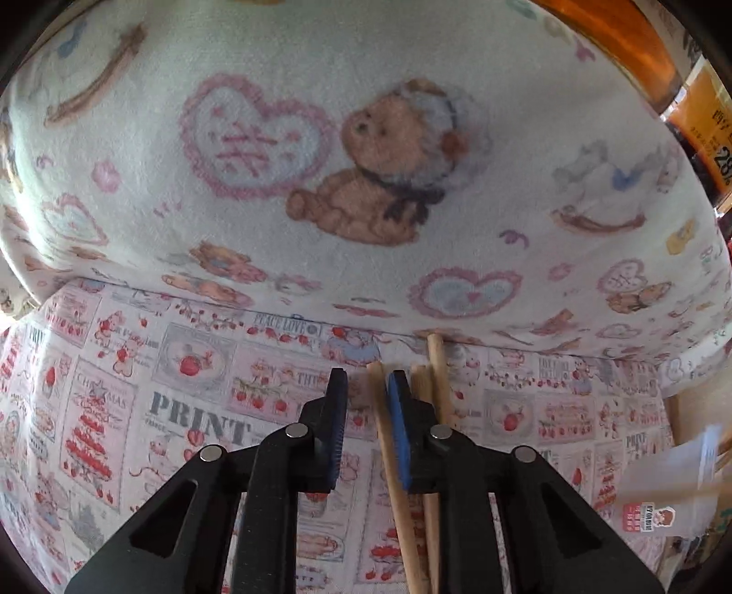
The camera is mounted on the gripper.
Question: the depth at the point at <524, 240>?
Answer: ~2.5 inches

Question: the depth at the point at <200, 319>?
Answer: ~5.0 inches

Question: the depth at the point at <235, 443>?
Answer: ~4.1 inches

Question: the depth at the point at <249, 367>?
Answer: ~4.8 inches

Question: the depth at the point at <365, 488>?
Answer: ~4.2 inches

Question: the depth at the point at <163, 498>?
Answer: ~1.6 inches

